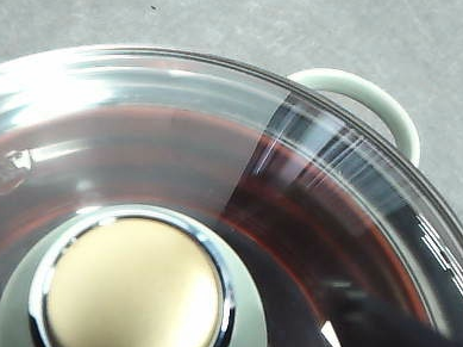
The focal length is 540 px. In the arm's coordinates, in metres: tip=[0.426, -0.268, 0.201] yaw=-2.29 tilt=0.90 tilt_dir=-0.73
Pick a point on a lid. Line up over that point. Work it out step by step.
Lid: at (182, 142)
Spot straight below the gripper: (160, 297)
Gap right in the image ≈ 0.011 m
Gap up in the image ≈ 0.091 m
Image right, in the arm's axes = (cos(yaw), sin(yaw)) = (cos(-2.29), sin(-2.29)) = (-0.659, -0.752)
Image up, in the arm's axes = (-sin(yaw), cos(yaw)) = (0.752, -0.659)
Move = gap right × image right + gap up × image up = 0.011 × (-0.659, -0.752) + 0.091 × (0.752, -0.659) = (0.061, -0.068) m
Target = tip + move = (0.426, -0.268) + (0.061, -0.068) = (0.487, -0.336) m
Distance to move = √(0.061² + (-0.068)²) = 0.091 m
Lined up already (within 0.02 m)? 0.091 ≥ 0.02, so no
